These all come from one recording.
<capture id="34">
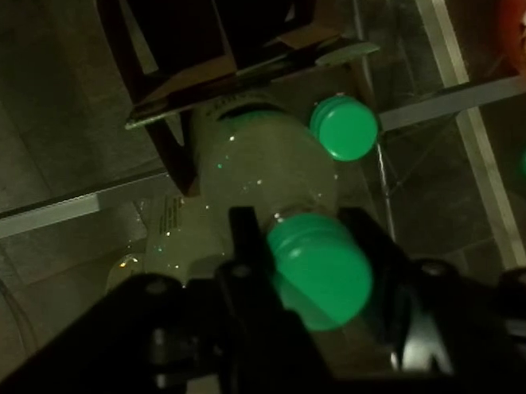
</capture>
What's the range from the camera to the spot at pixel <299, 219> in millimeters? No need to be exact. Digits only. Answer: 149
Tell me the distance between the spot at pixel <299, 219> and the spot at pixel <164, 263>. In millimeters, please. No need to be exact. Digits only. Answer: 188
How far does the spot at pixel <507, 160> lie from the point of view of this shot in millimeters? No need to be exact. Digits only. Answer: 483
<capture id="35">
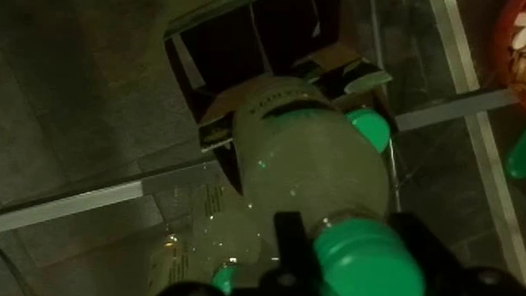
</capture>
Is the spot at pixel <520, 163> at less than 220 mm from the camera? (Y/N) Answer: N
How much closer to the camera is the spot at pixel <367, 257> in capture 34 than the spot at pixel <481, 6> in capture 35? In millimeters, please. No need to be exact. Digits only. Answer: 367
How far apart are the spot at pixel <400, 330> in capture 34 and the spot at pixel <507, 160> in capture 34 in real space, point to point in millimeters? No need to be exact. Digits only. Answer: 388
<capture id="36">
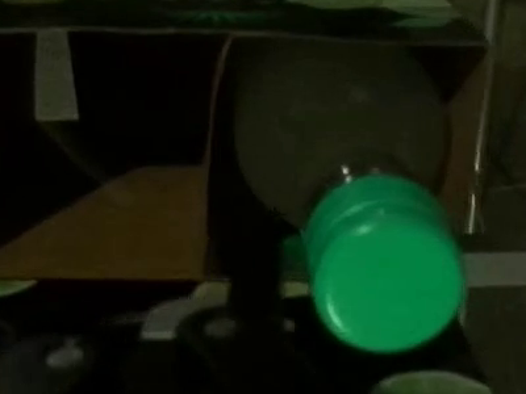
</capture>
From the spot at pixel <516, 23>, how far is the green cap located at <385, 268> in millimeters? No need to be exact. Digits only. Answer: 1013
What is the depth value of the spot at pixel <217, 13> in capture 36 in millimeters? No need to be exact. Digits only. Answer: 207
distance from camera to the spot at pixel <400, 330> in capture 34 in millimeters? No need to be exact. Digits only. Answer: 134
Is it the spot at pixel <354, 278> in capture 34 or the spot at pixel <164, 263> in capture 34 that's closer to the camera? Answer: spot at pixel <354, 278> in capture 34
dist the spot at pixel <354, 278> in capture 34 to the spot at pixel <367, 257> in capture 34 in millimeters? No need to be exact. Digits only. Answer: 8
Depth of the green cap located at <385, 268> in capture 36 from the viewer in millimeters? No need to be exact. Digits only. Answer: 159
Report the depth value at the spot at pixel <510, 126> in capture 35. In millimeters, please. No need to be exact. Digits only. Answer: 551
